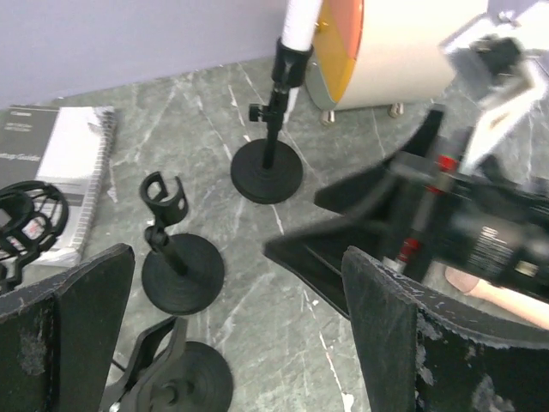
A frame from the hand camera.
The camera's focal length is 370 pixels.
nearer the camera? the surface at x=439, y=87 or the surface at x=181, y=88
The surface at x=439, y=87.
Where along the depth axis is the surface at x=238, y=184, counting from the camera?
Roughly 561 millimeters.
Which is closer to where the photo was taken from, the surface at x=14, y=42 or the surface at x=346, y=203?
The surface at x=346, y=203.
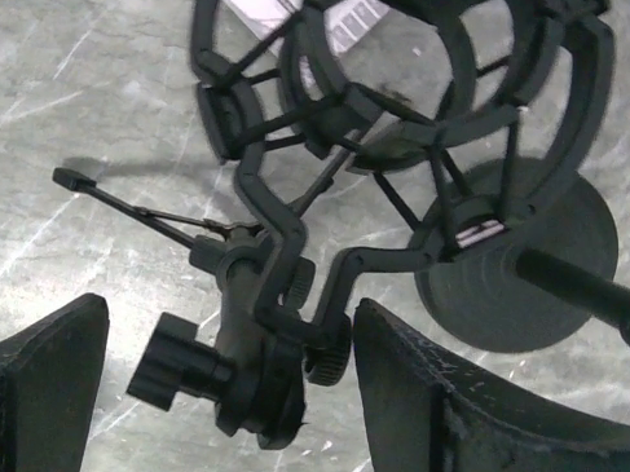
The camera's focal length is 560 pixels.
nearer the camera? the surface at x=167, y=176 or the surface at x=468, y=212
The surface at x=468, y=212.
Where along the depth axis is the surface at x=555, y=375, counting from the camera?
Roughly 345 millimeters.
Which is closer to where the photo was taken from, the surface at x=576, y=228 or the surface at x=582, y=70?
The surface at x=582, y=70.
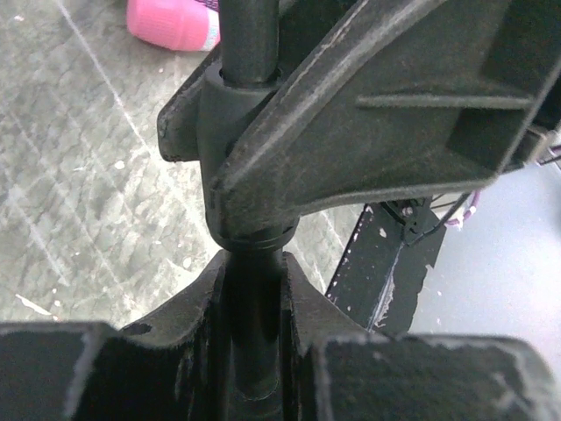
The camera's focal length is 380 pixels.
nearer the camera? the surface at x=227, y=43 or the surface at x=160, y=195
The surface at x=227, y=43.
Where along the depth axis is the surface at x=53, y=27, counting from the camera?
Roughly 294 millimeters.
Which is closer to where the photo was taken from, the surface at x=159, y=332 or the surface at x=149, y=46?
The surface at x=159, y=332.
